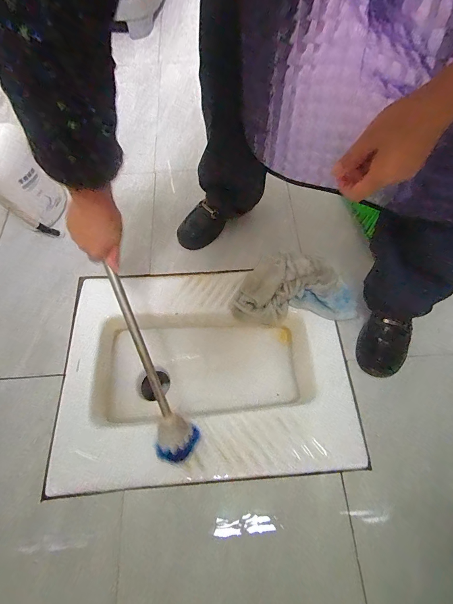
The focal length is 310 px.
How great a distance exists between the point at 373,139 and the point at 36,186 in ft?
2.39

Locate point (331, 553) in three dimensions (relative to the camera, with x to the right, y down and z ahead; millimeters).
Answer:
(170, 408, 507)

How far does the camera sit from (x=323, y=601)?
1.559 feet

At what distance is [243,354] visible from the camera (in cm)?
78.4

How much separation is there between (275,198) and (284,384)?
465 mm

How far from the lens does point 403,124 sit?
30.4cm

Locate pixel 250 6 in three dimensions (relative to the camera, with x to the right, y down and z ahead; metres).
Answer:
(0.029, -0.356, 0.377)

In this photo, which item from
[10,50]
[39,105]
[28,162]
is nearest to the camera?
[10,50]

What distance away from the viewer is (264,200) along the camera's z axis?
0.80 metres

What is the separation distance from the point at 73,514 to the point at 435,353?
0.80m

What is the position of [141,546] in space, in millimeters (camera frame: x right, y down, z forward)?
(-143, 413, 527)

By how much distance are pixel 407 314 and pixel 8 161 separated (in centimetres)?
87.2

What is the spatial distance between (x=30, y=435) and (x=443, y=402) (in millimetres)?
854

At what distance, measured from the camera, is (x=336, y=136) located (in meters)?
0.45

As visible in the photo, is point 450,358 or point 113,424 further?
point 450,358

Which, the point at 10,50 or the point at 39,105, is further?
the point at 39,105

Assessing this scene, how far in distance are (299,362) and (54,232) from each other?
67.6 centimetres

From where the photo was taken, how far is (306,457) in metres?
0.58

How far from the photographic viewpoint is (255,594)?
49.9cm

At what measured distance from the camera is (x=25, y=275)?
2.538 feet

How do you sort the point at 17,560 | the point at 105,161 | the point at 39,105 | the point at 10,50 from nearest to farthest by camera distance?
the point at 10,50
the point at 39,105
the point at 105,161
the point at 17,560

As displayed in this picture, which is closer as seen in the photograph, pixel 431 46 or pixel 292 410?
pixel 431 46

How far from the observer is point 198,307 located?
0.72 m
